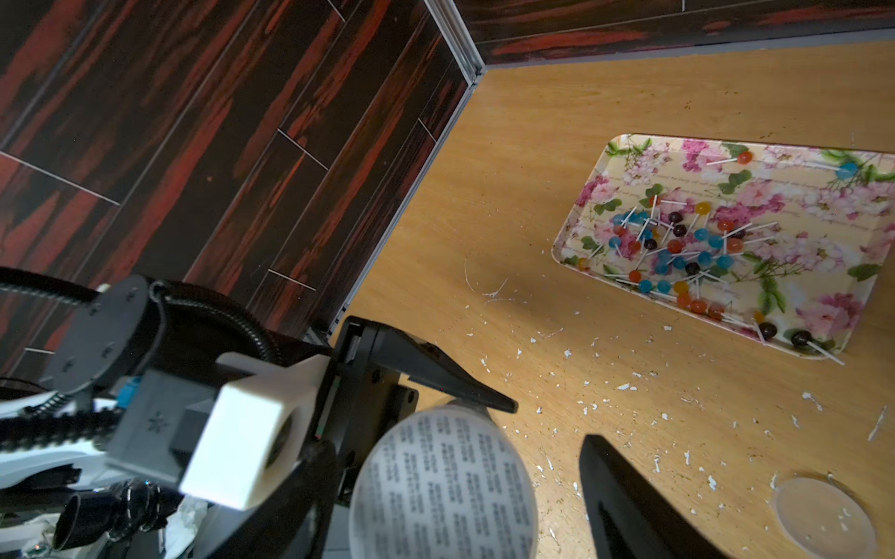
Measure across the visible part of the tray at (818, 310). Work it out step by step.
True span ~ 21.4 cm
Edges: (696, 316), (761, 143)
Span in pixels = sqrt((761 - 696)**2 + (316 - 143)**2) = 185 px
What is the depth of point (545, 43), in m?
0.631
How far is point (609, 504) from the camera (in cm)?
8.3
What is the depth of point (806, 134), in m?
0.358
